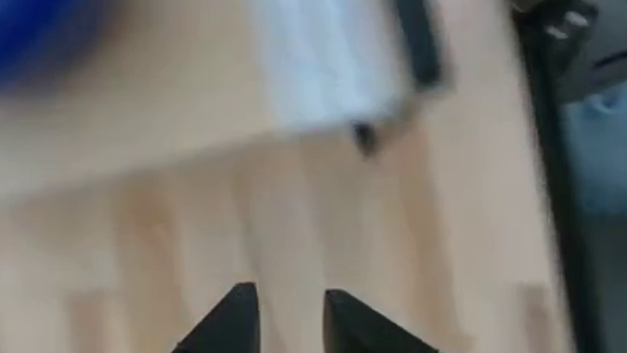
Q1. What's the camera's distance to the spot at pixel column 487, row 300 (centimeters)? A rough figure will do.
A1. That's 34 centimeters.

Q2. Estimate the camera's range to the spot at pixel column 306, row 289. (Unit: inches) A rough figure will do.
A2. Approximately 13 inches.

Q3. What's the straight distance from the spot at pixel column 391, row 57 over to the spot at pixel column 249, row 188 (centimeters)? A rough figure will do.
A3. 18 centimeters or so.

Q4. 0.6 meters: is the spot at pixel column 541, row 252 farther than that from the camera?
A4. no

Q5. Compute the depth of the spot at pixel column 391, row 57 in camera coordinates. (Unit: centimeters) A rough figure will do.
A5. The spot at pixel column 391, row 57 sits about 19 centimeters away.

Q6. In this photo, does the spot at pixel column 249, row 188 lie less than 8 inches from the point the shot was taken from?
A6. no

